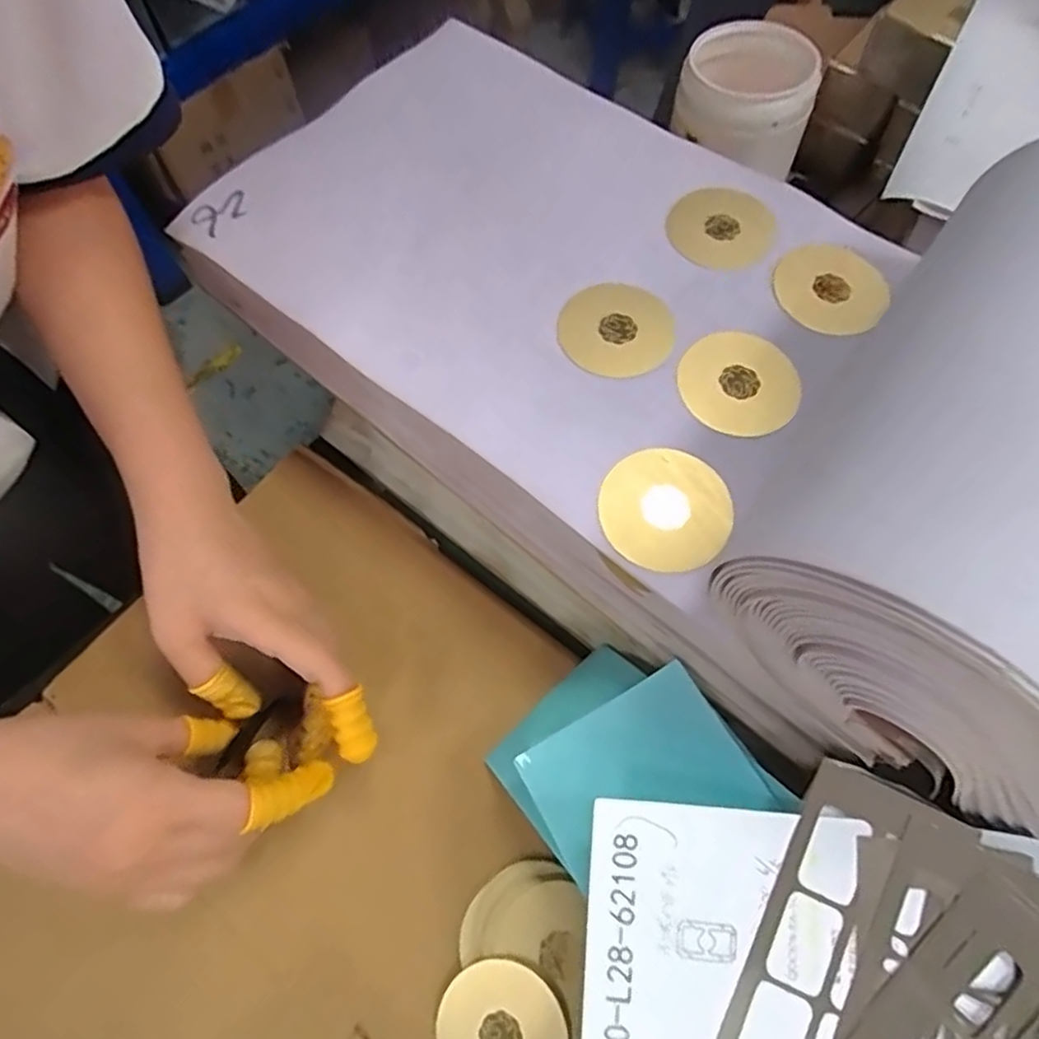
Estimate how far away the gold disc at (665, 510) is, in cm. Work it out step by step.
Edge pixels: (597, 510), (733, 510)
Physical size ≈ 6.3 cm
Size in pixels = 733 - 597 = 136 px
Focal length ≈ 650 px
Depth = focal length × physical size / size in pixels = 650 × 6.3 / 136 = 30.1 cm
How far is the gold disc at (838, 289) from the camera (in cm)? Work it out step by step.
Edge pixels: (772, 289), (890, 289)
Physical size ≈ 6.3 cm
Size in pixels = 890 - 772 = 118 px
Depth = focal length × physical size / size in pixels = 650 × 6.3 / 118 = 34.7 cm
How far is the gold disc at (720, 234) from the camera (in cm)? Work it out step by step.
Edge pixels: (665, 229), (776, 229)
Physical size ≈ 6.2 cm
Size in pixels = 776 - 665 = 111 px
Depth = focal length × physical size / size in pixels = 650 × 6.2 / 111 = 36.3 cm
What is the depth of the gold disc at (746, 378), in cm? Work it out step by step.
Edge pixels: (676, 384), (801, 384)
Physical size ≈ 6.2 cm
Size in pixels = 801 - 676 = 125 px
Depth = focal length × physical size / size in pixels = 650 × 6.2 / 125 = 32.2 cm
